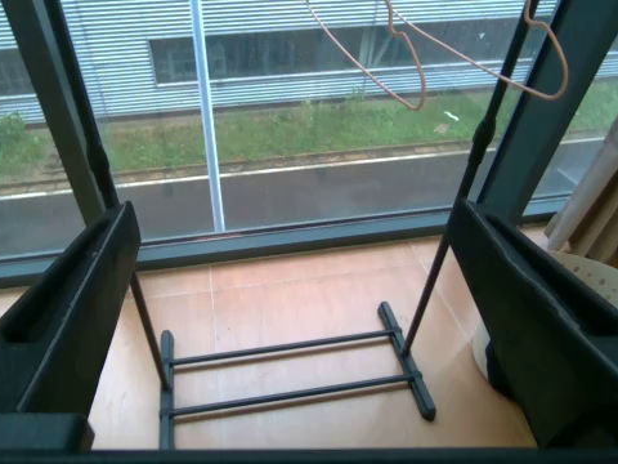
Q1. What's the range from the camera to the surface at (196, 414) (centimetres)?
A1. 113.9

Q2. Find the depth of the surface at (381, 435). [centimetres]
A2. 116.2

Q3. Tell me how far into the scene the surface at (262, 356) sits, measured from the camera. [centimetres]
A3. 127.8

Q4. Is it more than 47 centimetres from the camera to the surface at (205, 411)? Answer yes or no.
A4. yes

